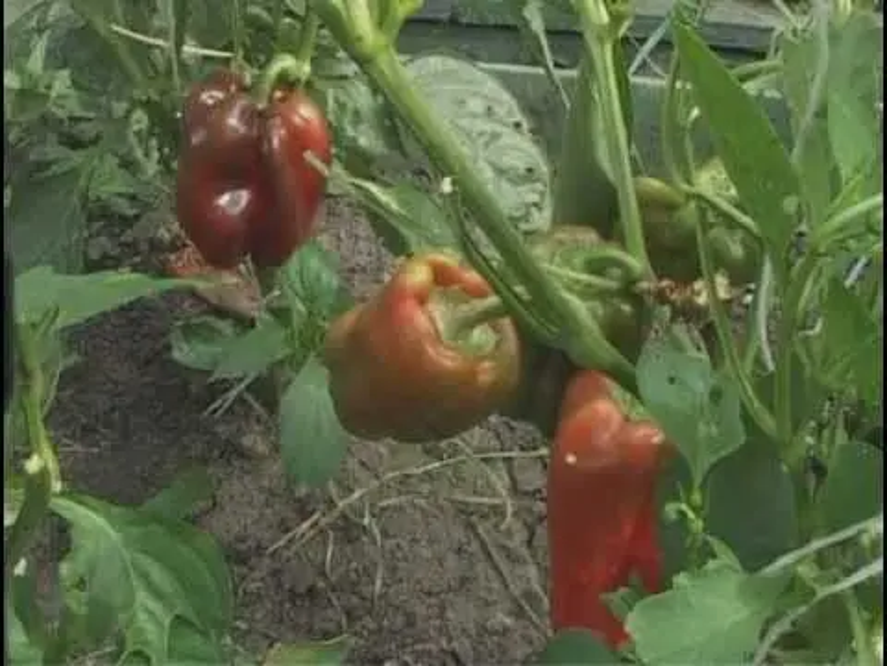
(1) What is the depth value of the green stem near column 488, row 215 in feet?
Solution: 5.1
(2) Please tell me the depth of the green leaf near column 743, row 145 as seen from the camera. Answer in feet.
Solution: 4.3
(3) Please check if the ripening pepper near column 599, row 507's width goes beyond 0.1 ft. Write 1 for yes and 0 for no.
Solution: 1
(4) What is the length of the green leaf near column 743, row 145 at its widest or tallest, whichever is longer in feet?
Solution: 0.3
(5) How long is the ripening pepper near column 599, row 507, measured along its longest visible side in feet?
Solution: 0.4
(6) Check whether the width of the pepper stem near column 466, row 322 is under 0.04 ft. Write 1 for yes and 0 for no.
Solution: 0
